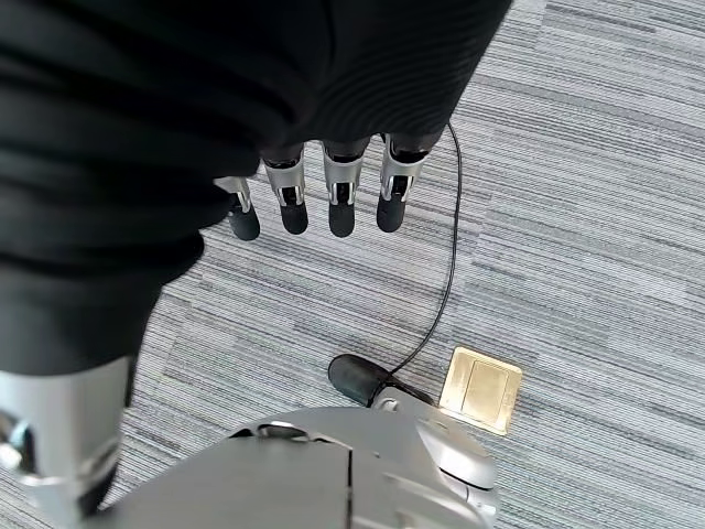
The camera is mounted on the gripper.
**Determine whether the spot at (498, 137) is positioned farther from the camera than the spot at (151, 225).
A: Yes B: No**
A

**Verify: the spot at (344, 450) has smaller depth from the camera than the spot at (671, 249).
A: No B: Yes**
B

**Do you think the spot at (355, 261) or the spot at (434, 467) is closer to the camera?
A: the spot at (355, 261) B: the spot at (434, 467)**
B

